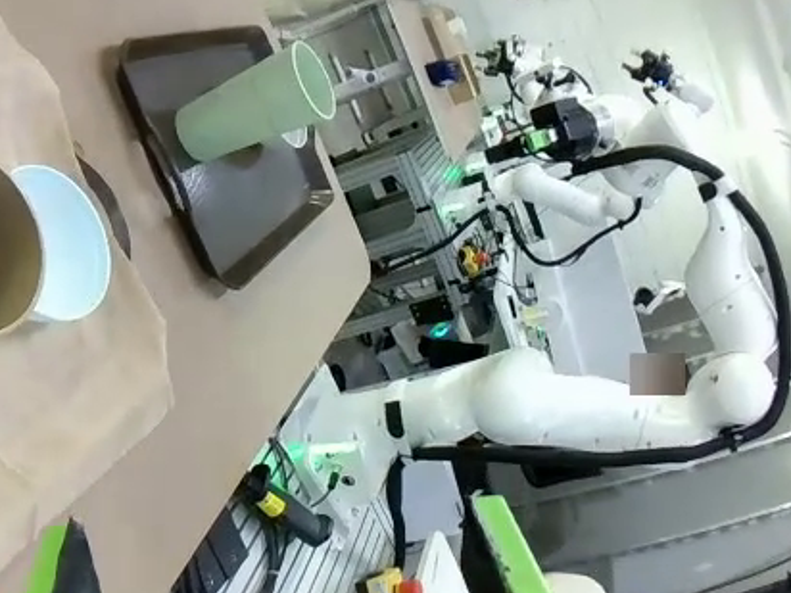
With the gripper camera view in mind, would the tall pale green plastic cup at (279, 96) be narrower than 100 millimeters? Answer yes or no.
=> Yes
Ignoring horizontal offset, is the tall pale green plastic cup down or up from the dark tray at (244, 204) in the frame?
=> Up
